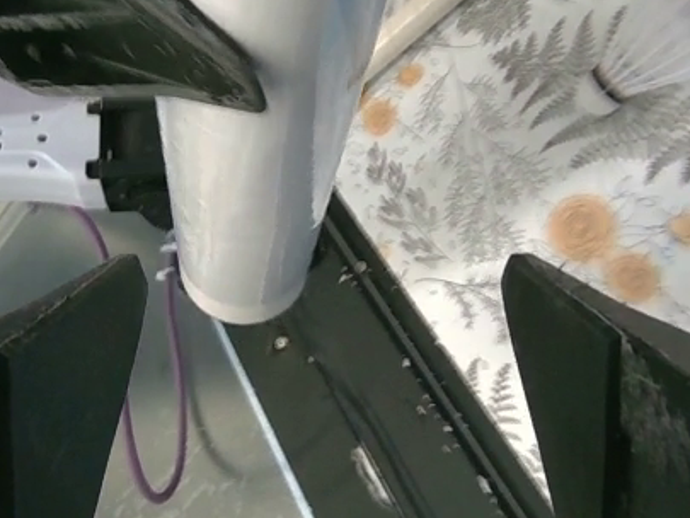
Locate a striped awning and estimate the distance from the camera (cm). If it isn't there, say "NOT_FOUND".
NOT_FOUND
